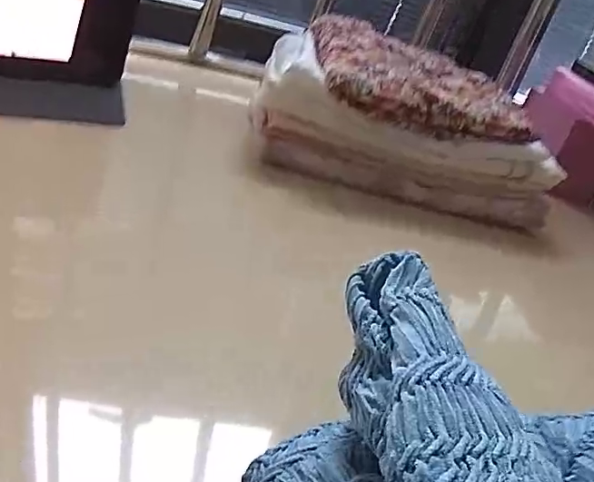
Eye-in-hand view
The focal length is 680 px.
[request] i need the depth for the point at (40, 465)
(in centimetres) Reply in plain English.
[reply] In this image, the depth of the point at (40, 465) is roughly 23.4 cm.
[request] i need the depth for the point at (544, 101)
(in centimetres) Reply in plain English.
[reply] In this image, the depth of the point at (544, 101) is roughly 80.0 cm.
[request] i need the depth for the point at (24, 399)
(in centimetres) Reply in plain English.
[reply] In this image, the depth of the point at (24, 399) is roughly 26.2 cm.
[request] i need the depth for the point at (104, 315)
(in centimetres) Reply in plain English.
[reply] In this image, the depth of the point at (104, 315) is roughly 32.8 cm.
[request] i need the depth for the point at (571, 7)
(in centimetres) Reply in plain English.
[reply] In this image, the depth of the point at (571, 7) is roughly 85.5 cm.
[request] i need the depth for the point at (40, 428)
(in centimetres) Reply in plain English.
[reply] In this image, the depth of the point at (40, 428) is roughly 25.0 cm.
